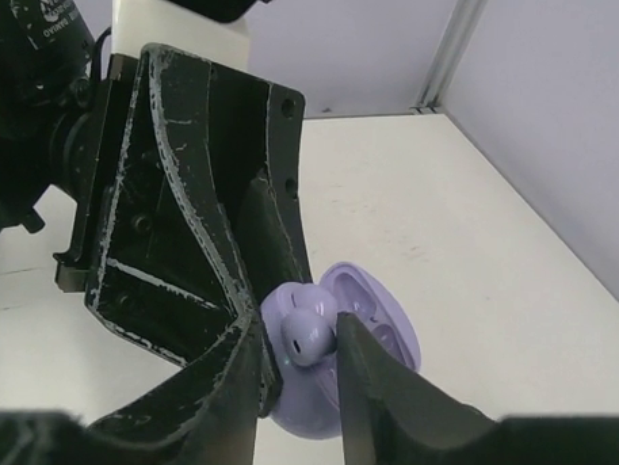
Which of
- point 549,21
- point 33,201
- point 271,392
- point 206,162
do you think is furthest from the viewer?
point 549,21

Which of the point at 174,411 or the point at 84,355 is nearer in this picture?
the point at 174,411

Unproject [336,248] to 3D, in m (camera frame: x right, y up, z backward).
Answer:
(0.030, -0.019, -0.592)

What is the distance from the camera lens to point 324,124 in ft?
2.526

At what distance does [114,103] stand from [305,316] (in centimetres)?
10.2

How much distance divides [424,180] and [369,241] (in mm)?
166

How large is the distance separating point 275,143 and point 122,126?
5.6cm

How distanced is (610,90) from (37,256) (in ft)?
2.188

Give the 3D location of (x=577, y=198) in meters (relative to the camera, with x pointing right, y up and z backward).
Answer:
(0.354, 0.044, -0.698)

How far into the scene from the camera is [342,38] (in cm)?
79.5

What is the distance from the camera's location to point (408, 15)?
2.656 feet

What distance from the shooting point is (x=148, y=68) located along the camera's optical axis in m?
0.175

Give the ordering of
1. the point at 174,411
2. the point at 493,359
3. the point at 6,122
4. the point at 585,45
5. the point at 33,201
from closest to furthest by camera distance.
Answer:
1. the point at 174,411
2. the point at 6,122
3. the point at 33,201
4. the point at 493,359
5. the point at 585,45

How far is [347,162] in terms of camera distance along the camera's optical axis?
2.352 feet

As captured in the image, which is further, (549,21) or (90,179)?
(549,21)

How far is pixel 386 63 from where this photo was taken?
86.1 cm

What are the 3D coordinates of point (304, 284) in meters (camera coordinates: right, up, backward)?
(-0.002, -0.017, -0.169)

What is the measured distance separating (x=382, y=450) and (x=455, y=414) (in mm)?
19

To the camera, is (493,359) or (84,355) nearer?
(84,355)

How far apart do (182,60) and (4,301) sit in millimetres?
370

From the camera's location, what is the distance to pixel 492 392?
1.644 ft

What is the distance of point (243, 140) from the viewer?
21.1 centimetres

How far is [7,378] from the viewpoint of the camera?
402 millimetres
